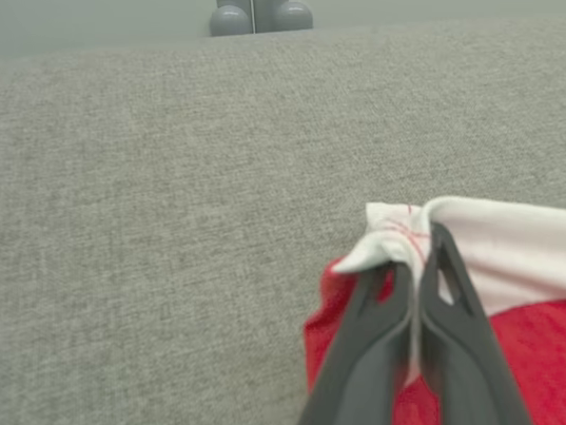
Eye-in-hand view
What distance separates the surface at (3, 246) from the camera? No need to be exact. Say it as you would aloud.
fifteen centimetres
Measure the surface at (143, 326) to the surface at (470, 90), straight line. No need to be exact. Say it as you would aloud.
fifteen centimetres
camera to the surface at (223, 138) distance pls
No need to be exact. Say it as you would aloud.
nineteen centimetres
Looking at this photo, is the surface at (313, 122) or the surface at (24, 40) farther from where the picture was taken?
the surface at (24, 40)
